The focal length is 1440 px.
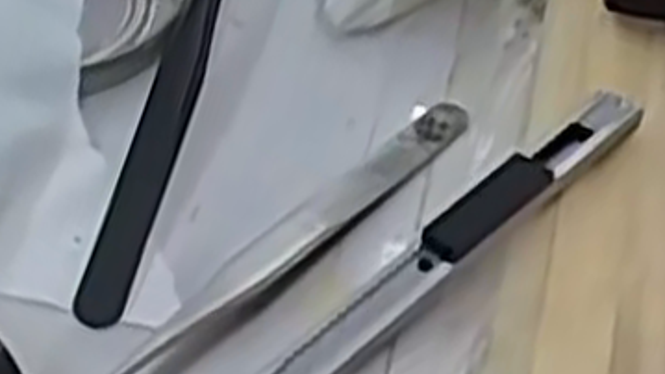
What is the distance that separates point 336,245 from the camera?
0.305 metres

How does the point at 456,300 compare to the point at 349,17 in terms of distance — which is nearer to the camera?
the point at 456,300

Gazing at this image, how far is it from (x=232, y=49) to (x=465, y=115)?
0.059 metres

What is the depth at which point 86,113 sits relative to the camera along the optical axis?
0.323 metres

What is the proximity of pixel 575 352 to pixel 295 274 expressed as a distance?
0.057 meters

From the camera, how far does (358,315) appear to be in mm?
291

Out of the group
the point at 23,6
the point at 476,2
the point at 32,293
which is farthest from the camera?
the point at 476,2

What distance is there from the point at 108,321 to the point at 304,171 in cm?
5.9

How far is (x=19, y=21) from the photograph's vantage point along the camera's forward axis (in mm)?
328

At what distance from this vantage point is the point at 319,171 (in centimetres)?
32.0

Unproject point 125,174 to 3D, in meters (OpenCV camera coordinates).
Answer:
(-0.045, -0.003, 0.313)

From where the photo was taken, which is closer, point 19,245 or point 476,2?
point 19,245

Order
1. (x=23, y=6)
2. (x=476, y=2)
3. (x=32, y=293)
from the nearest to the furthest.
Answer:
(x=32, y=293)
(x=23, y=6)
(x=476, y=2)

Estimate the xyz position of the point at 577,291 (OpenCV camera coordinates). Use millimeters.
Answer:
(49, 21, 300)

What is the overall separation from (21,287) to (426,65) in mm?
120

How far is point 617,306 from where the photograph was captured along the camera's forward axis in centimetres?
29.8

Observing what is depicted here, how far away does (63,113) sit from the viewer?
319 mm

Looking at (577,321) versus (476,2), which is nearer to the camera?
(577,321)

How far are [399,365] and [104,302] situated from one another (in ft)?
0.196

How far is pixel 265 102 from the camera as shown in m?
0.339

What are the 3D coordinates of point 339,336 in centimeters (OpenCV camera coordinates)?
(0.1, 2.9, 28.7)

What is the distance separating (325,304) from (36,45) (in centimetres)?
9.3

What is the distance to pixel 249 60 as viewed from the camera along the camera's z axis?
0.350m
